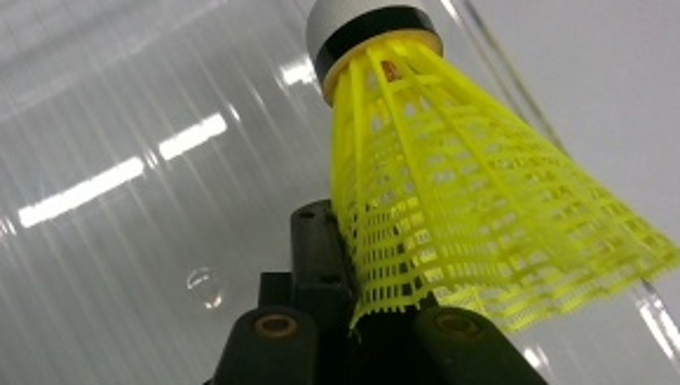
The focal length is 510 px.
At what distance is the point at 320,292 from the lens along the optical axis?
0.08 meters

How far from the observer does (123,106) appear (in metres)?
0.17

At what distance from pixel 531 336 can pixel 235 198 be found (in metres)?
0.11

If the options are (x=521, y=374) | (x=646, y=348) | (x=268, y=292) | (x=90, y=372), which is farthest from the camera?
(x=646, y=348)

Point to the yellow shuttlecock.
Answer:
(446, 193)

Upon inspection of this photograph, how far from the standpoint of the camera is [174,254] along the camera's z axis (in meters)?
0.16

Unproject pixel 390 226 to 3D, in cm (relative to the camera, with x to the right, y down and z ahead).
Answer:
(0.8, 0.6, 8.6)

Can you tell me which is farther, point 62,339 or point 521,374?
point 62,339

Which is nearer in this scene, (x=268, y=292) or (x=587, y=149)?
(x=268, y=292)

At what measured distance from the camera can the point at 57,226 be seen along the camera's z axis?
0.517 ft

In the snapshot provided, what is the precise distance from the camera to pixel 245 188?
16.9cm

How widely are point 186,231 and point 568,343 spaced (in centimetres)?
13.4

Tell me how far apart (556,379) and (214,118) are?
5.71 inches

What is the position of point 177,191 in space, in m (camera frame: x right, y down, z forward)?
(-0.054, 0.000, 0.166)

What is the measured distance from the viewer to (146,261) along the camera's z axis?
0.525 feet

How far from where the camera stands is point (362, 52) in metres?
0.10

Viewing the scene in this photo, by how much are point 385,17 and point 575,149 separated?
11.9cm

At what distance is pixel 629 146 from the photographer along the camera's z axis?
0.633ft
